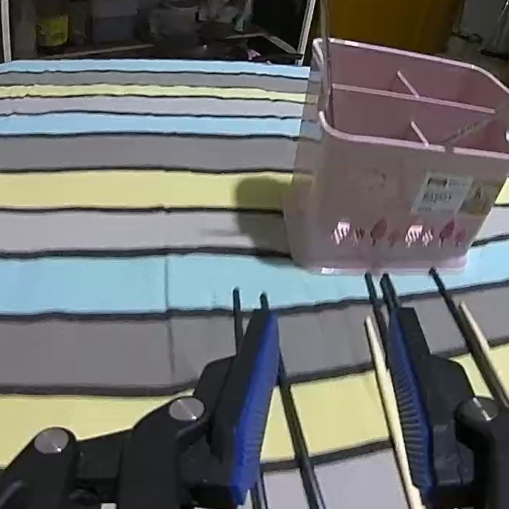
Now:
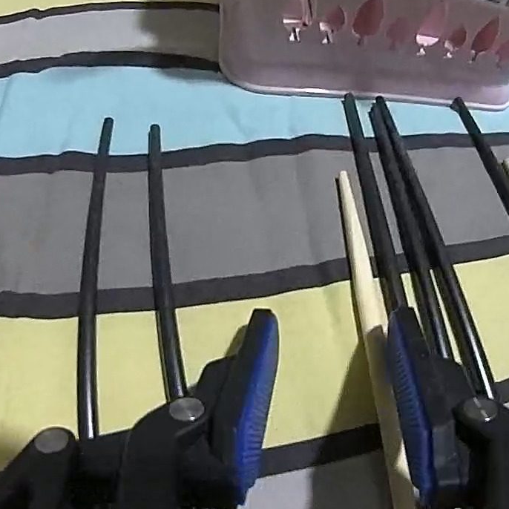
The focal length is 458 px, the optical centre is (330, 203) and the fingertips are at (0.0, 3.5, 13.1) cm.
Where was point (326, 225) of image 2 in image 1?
[360, 345]
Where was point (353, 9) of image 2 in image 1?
[369, 227]
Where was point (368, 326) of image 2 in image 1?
[384, 394]
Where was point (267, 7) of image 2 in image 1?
[323, 229]
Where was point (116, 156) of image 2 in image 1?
[244, 311]
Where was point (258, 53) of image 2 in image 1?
[318, 252]
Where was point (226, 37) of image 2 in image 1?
[294, 238]
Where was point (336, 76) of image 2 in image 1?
[361, 262]
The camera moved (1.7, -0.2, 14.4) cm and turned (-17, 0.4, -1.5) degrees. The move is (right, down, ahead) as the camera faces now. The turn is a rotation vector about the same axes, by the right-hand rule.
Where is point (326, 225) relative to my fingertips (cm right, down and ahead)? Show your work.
Match in image 1: (360, 345)
Lens distortion: small
With the camera's turn undone = (360, 345) rotated by (17, -0.4, 1.5) degrees = (354, 205)
Parallax in x = 354 − 326 = 28 px
Pixels from centre = 354 − 330 = 24 px
Depth = (focal length × move right − pixels from centre × move ahead) ÷ parallax = (458 × 1.7 − 24 × 14.4) ÷ 28 = (778.6 − 345.6) ÷ 28 = 433 ÷ 28 = 15.5 cm
Right of the camera = (x − centre x) × depth ÷ focal length = (326 − 330) × 15.5 ÷ 458 = -0.1 cm
Down from the camera = (y − centre y) × depth ÷ focal length = (225 − 203) × 15.5 ÷ 458 = 0.7 cm
Offset = (right, down, depth) − fingertips = (-0.1, 0.7, 15.5) − (0.0, 3.5, 13.1) = (-0.1, -2.8, 2.4) cm
If I closed now, would that point be between the fingertips? no
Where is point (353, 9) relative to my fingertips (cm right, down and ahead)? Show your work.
Match in image 1: (369, 227)
Lens distortion: too large to triangulate
Depth ≈ 16.3 cm
Right of the camera ≈ 0.9 cm
Down from the camera ≈ -7.4 cm
Offset = (right, down, depth) − fingertips = (0.9, -7.4, 16.3) − (0.0, 3.5, 13.1) = (0.9, -10.9, 3.2) cm
If I closed now, would that point be between the fingertips? no
